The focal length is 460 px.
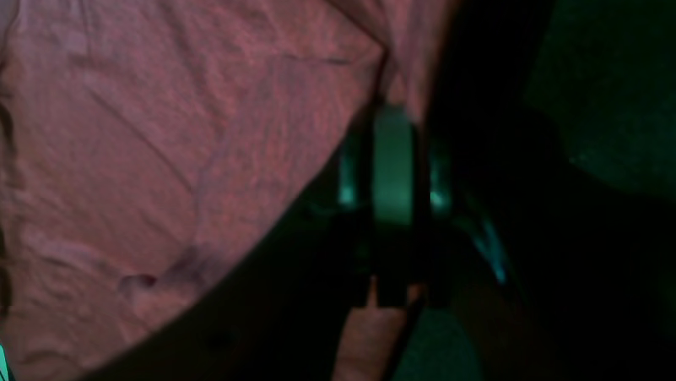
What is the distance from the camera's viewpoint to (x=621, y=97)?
92 mm

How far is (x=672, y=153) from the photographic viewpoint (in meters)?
0.088

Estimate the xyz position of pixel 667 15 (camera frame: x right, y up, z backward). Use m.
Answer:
(0.066, 0.035, -0.084)

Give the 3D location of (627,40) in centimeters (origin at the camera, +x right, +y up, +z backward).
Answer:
(6.1, 3.2, -9.0)

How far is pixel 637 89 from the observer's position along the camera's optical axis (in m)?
0.090

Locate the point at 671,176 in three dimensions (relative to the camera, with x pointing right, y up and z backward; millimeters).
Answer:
(70, 3, -87)

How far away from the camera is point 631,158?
92 mm

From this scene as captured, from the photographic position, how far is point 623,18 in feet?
0.292

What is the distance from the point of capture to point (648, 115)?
0.295 feet

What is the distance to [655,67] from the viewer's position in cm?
8.7

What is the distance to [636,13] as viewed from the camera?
8.7cm

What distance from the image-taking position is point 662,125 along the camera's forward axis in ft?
0.289
